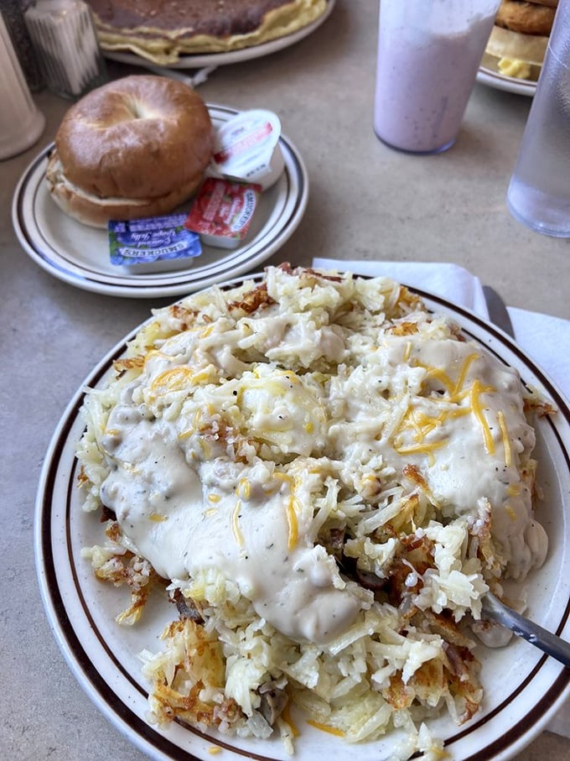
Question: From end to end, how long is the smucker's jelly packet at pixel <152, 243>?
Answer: 0.05 meters

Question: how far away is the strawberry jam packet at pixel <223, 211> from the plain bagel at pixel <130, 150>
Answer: 0.06 meters

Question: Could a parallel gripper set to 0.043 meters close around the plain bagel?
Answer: no

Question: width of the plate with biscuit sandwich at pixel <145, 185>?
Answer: 0.17 meters

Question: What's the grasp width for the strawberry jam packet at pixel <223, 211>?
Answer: 0.04 meters

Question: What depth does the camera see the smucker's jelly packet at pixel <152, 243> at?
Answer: 0.54 meters

